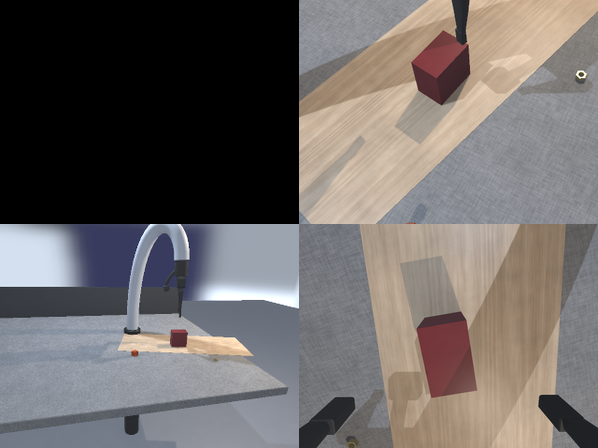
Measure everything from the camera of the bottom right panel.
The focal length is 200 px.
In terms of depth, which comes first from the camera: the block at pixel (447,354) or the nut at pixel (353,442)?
the block
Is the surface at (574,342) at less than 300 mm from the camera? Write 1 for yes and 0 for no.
1
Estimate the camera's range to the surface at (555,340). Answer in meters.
0.248 m
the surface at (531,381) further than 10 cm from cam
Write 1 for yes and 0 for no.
1
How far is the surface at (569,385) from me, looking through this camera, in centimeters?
26.3 cm
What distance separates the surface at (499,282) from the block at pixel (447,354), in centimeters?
11.1 cm
